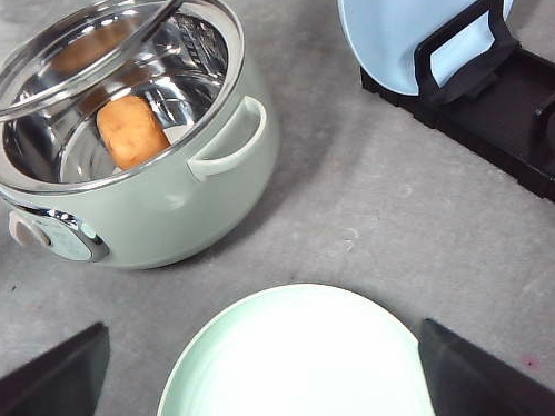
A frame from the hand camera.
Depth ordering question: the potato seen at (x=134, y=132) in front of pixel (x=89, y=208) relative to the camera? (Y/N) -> N
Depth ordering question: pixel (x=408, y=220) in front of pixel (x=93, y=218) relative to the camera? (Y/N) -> N
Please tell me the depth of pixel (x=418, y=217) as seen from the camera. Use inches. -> The camera is separated from pixel (x=418, y=217) by 17.0 inches.
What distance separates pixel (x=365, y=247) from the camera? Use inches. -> Pixel (x=365, y=247) sits 16.8 inches from the camera.
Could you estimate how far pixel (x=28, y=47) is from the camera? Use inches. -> Along the camera's viewing axis, pixel (x=28, y=47) is 17.3 inches out.
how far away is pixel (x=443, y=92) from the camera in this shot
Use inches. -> The camera is separated from pixel (x=443, y=92) by 18.5 inches.
